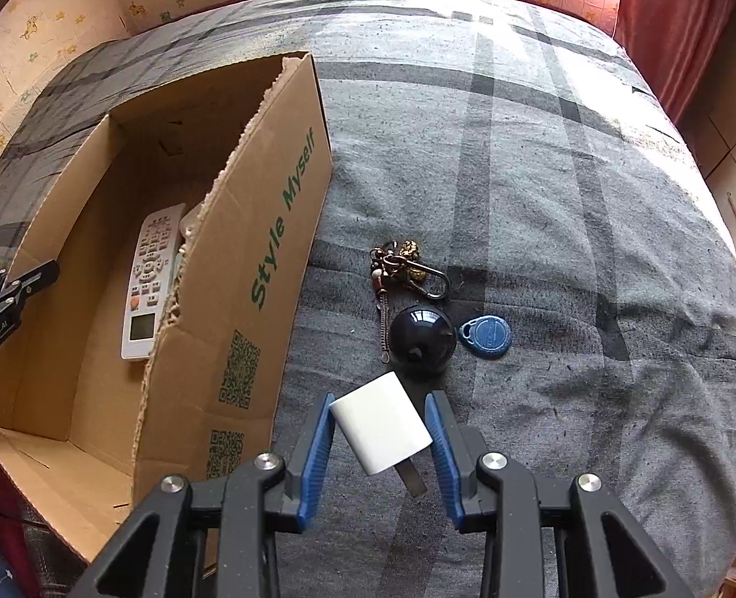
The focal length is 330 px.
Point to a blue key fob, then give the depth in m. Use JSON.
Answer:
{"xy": [486, 336], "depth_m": 0.194}

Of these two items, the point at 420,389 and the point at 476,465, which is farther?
the point at 420,389

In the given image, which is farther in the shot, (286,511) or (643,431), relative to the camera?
(643,431)

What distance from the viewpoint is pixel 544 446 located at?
162 mm

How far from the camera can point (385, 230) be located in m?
0.237

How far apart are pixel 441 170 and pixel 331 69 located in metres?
0.240

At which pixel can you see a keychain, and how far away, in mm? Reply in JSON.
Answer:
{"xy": [406, 267], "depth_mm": 217}

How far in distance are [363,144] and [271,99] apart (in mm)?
154

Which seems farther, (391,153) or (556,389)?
(391,153)

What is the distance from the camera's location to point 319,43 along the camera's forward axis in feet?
1.294

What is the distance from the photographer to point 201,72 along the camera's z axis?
0.179 metres

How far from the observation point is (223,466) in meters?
0.121

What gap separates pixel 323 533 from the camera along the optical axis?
15.1 centimetres

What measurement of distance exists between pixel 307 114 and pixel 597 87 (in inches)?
18.44

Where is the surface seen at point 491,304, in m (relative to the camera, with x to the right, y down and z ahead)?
(0.082, 0.003, 0.206)

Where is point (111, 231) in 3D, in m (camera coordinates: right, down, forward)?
(-0.250, -0.070, 0.239)

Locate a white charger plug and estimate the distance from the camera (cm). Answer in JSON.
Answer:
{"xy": [382, 430], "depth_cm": 9.9}

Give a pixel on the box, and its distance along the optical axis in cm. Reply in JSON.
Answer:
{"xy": [261, 245], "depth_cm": 15.1}

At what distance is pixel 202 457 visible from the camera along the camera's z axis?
106mm

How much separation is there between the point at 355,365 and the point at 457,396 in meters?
0.065

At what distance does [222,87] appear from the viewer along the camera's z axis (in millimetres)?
192
